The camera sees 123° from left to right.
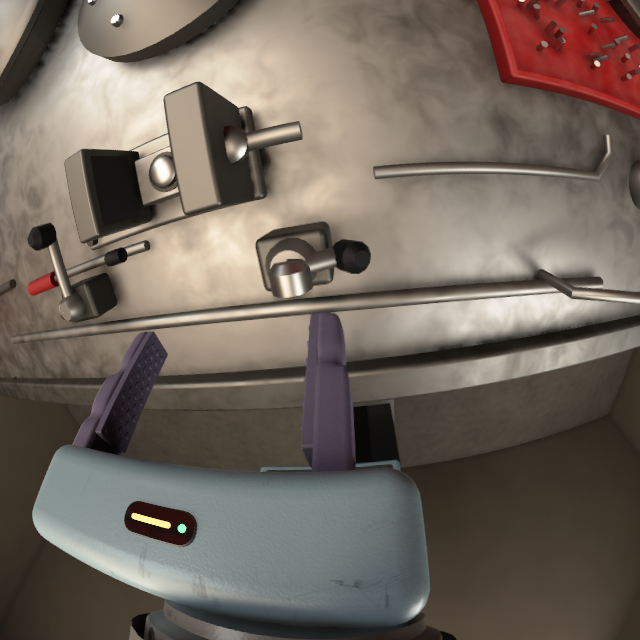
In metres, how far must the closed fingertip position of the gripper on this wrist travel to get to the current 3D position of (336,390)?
0.040

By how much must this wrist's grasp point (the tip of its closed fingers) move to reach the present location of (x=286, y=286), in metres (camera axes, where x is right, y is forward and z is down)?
(-0.026, 0.141, -0.033)

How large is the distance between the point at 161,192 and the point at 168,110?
0.387ft

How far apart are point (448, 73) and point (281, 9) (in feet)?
0.745

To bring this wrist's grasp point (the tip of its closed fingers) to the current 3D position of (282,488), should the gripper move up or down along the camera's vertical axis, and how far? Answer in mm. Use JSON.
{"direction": "down", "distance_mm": 29}

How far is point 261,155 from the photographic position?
32.1 cm

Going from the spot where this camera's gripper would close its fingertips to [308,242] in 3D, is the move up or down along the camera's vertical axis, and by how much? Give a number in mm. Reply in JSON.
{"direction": "up", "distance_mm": 80}

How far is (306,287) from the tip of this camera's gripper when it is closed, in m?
0.151

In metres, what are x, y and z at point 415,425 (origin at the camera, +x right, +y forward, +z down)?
(0.551, 1.592, 0.608)

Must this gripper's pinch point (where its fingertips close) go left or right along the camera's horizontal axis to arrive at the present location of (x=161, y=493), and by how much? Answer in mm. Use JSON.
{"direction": "left", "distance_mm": 31}

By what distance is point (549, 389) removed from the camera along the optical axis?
1444 mm

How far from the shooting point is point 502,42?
0.656 ft

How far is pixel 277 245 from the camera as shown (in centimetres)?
27.4

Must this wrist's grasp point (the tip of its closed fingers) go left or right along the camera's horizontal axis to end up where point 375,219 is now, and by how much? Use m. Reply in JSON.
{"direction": "right", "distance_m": 0.071}

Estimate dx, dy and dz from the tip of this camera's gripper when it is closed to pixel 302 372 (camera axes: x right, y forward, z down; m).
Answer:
(-0.022, 0.302, 0.071)

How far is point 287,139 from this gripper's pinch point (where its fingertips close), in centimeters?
21.4

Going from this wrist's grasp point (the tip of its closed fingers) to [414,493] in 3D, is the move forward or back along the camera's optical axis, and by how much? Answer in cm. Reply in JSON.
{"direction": "back", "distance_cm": 7.1}

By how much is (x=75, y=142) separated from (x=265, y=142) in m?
0.367

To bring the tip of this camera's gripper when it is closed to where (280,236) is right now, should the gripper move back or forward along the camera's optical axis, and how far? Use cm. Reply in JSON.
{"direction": "forward", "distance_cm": 17.1}

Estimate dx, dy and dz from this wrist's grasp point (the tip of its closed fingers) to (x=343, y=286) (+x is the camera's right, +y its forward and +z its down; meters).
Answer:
(0.034, 0.267, -0.047)
